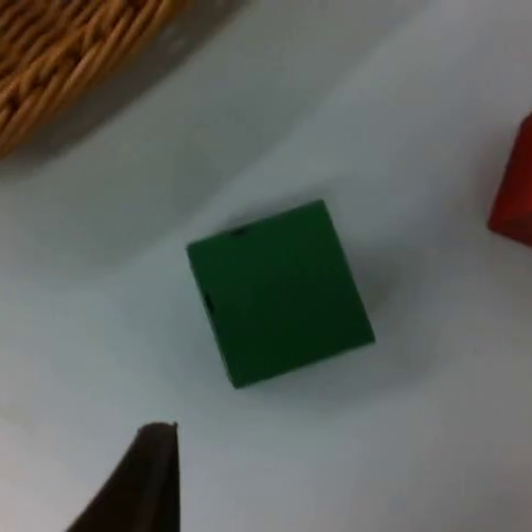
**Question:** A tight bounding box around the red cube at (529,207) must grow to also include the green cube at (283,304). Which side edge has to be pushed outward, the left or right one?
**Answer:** Left.

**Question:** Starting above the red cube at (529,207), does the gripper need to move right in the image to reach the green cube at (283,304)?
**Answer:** No.

